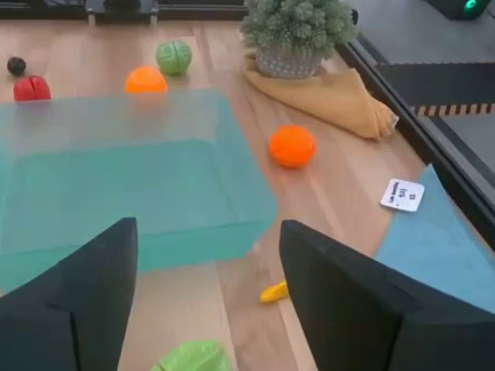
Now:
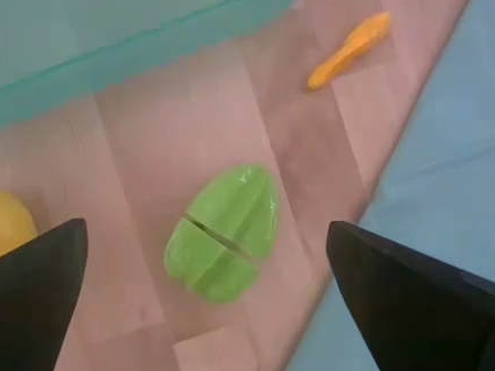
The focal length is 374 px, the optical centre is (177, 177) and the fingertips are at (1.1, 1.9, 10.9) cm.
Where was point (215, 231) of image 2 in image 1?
out of view
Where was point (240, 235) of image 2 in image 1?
out of view
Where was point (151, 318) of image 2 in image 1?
out of view
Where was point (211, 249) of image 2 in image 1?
out of view
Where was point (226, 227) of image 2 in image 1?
out of view
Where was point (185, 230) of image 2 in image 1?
out of view
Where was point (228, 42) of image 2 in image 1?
[209, 263]
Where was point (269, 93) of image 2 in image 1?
[234, 302]
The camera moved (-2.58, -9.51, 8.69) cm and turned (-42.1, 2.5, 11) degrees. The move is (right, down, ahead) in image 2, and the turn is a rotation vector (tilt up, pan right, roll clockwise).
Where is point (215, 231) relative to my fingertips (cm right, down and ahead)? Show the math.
Same point in image 1: out of view, so can't triangulate
Depth ≈ 19.1 cm
Right of the camera = (x − centre x) × depth ÷ focal length = (215 − 177) × 19.1 ÷ 374 = 1.9 cm
Down from the camera = (y − centre y) × depth ÷ focal length = (231 − 177) × 19.1 ÷ 374 = 2.8 cm
Offset = (right, down, depth) − fingertips = (1.9, 2.8, 19.1) − (1.1, 1.9, 10.9) = (0.8, 0.9, 8.2) cm
Between the fingers? no
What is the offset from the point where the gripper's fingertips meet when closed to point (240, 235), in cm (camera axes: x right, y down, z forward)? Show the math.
Same point in image 1: out of view, so can't triangulate
Depth ≈ 19.1 cm
Right of the camera = (x − centre x) × depth ÷ focal length = (240 − 177) × 19.1 ÷ 374 = 3.2 cm
Down from the camera = (y − centre y) × depth ÷ focal length = (235 − 177) × 19.1 ÷ 374 = 3.0 cm
Offset = (right, down, depth) − fingertips = (3.2, 3.0, 19.1) − (1.1, 1.9, 10.9) = (2.1, 1.1, 8.2) cm
Between the fingers? no
